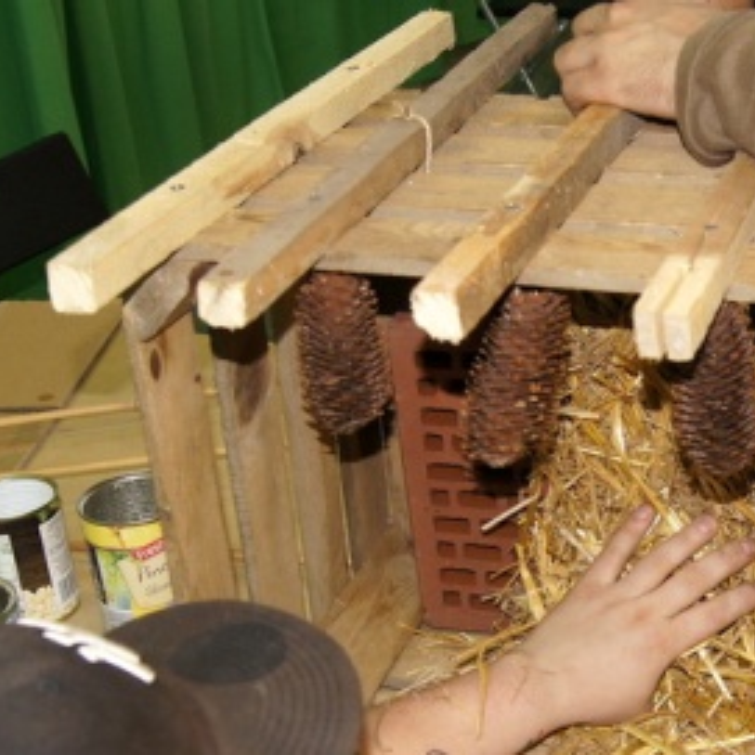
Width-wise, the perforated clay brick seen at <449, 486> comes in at 9.3cm.
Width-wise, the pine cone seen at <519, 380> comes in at 6.2cm.
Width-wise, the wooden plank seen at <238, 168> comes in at 3.9cm.
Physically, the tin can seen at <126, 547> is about 10.9cm in length.
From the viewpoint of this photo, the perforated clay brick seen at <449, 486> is 202.2cm away.
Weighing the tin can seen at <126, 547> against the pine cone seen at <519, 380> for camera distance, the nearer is the pine cone.
